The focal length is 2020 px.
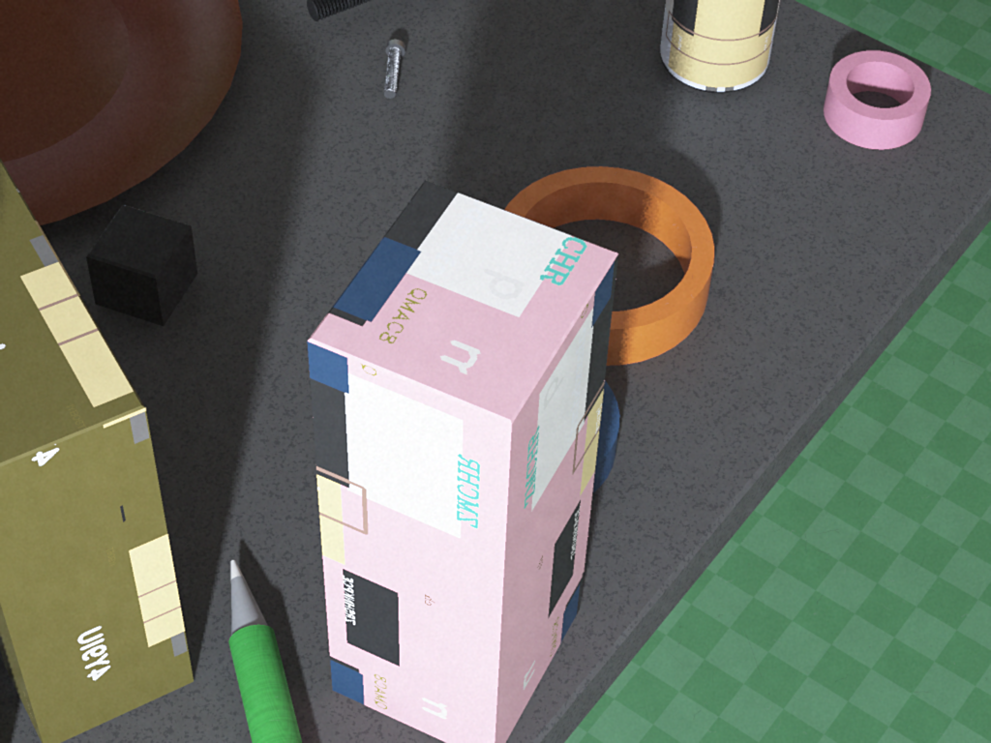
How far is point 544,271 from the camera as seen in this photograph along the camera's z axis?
24.34 inches

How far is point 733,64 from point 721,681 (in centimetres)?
98.2

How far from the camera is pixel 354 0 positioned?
0.983 m

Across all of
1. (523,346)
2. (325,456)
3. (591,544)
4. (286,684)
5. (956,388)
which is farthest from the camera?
(956,388)

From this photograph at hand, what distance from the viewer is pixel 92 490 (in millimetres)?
645

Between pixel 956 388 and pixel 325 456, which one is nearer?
pixel 325 456

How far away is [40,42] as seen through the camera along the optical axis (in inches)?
38.37

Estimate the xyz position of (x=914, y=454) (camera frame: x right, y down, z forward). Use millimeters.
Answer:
(414, 82, 2000)

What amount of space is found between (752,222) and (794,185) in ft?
0.104

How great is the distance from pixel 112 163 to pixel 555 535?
0.330m

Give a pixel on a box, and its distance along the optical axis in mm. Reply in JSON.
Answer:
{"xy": [458, 460], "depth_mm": 608}

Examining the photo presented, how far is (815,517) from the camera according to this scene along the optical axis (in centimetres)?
194.9

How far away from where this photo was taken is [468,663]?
2.280 feet

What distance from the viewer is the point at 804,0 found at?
7.957 ft

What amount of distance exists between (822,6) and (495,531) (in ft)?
6.229

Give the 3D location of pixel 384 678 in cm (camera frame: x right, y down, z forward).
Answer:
(-4.0, 11.1, 73.2)

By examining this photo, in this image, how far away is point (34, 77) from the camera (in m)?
0.959

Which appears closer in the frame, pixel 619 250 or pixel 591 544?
pixel 591 544
